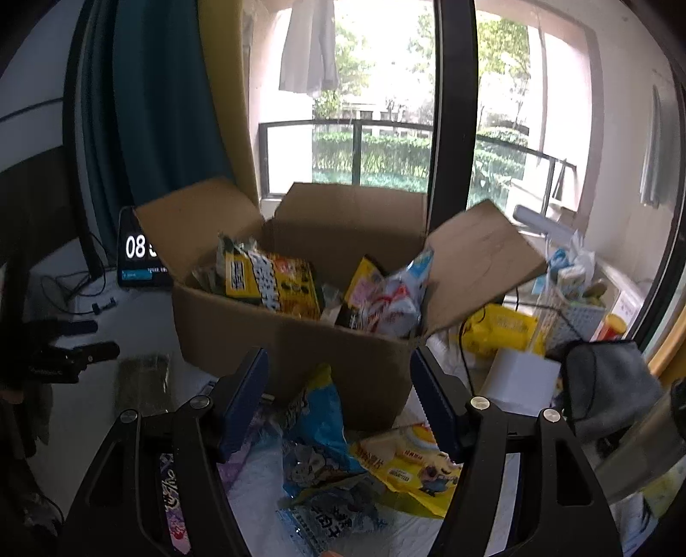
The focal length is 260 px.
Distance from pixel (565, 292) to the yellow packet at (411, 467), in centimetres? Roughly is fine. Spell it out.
thirty-one centimetres

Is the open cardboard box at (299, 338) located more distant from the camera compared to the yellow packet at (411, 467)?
yes

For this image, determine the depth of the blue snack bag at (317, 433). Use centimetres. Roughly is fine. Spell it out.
eighteen centimetres

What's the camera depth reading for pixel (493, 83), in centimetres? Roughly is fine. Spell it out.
one hundred twenty-six centimetres

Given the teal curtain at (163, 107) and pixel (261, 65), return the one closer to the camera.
the teal curtain at (163, 107)

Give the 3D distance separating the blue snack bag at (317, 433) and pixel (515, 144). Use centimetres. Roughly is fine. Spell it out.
two hundred fourteen centimetres

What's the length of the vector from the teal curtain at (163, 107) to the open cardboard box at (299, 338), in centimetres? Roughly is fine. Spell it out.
fifty centimetres

